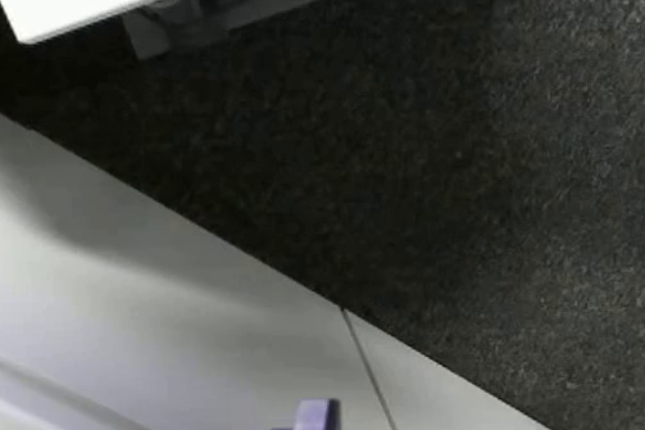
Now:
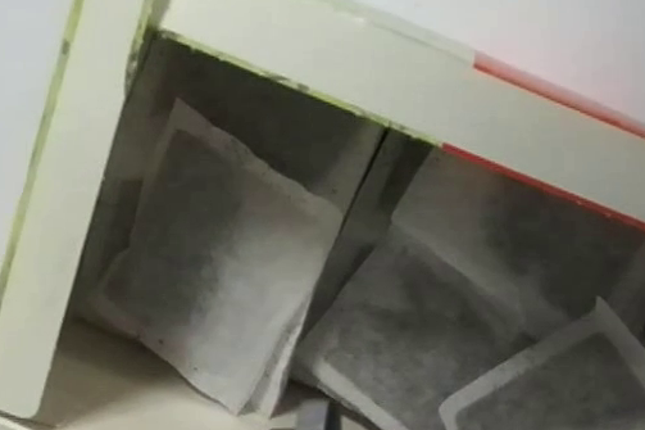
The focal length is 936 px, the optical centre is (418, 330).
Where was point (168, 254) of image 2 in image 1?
out of view
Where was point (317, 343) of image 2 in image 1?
out of view
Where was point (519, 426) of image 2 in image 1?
out of view
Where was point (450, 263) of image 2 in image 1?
out of view
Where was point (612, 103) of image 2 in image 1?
out of view
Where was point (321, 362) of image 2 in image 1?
out of view
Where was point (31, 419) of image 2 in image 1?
out of view
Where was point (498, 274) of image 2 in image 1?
out of view
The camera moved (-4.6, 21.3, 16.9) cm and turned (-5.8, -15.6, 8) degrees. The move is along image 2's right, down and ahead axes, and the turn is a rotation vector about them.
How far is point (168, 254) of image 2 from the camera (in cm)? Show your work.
In image 1: out of view, so can't triangulate
Depth ≈ 28.1 cm
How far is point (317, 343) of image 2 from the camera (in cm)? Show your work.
In image 1: out of view, so can't triangulate
Depth ≈ 30.7 cm
